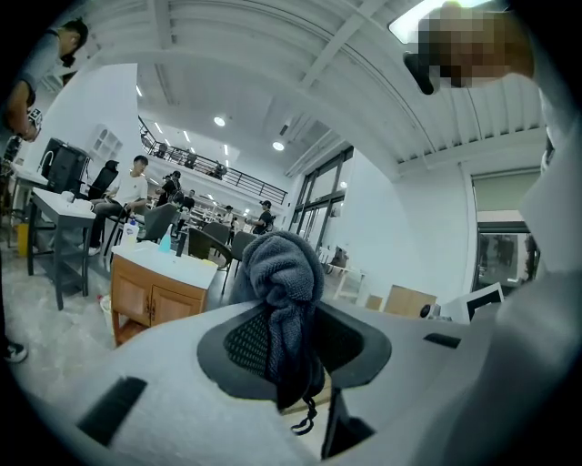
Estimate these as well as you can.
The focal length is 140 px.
### Which object, the surface at <354, 318> or the surface at <225, 197>, has more distance to the camera?
a) the surface at <225, 197>
b) the surface at <354, 318>
a

### What's the range from the camera to the dark blue-grey cloth located at <283, 277>?
a) 0.1 ft
b) 0.6 ft
c) 0.3 ft
c

### How far is the surface at <384, 225> away from the dark blue-grey cloth located at <283, 277>?
a) 19.3 ft
b) 8.1 ft
c) 12.5 ft
b

